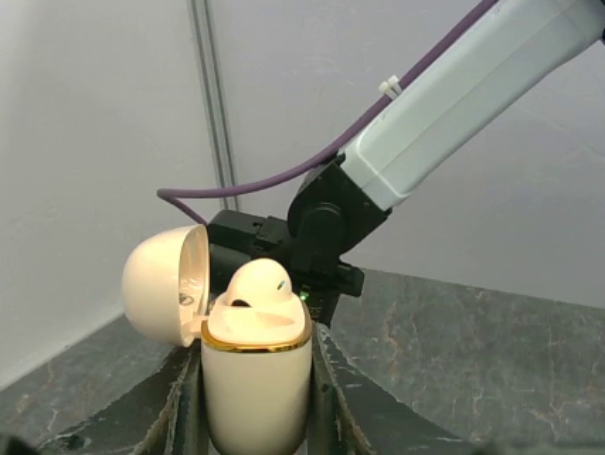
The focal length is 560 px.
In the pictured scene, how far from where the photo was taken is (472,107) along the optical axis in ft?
1.226

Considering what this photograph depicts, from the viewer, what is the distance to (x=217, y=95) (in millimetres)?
995

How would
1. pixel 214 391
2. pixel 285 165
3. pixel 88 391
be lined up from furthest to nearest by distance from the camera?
1. pixel 285 165
2. pixel 88 391
3. pixel 214 391

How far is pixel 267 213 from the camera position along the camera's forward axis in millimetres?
1039

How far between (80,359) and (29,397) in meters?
0.087

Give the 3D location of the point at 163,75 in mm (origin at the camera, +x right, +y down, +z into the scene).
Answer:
(-228, -247, 913)

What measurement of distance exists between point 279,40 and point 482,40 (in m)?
0.591

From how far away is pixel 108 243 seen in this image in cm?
85.1

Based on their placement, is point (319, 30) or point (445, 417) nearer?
point (445, 417)

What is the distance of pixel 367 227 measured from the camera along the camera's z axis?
407 millimetres

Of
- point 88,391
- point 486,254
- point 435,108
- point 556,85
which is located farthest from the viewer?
point 486,254

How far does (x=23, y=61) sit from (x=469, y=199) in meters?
0.636

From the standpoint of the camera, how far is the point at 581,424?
0.543m

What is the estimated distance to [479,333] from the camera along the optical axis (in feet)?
2.314

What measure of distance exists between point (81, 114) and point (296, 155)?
1.158ft

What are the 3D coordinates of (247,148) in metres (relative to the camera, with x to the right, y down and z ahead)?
(-0.101, -0.142, 1.012)

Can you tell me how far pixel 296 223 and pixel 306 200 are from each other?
1.9cm

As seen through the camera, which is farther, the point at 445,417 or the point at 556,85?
the point at 556,85

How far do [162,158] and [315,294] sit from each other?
1.885ft

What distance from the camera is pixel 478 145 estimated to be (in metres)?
0.791

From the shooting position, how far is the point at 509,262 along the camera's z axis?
822 mm

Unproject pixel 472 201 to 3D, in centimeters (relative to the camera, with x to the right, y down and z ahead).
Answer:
(24.5, -3.6, 82.2)

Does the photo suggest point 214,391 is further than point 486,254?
No
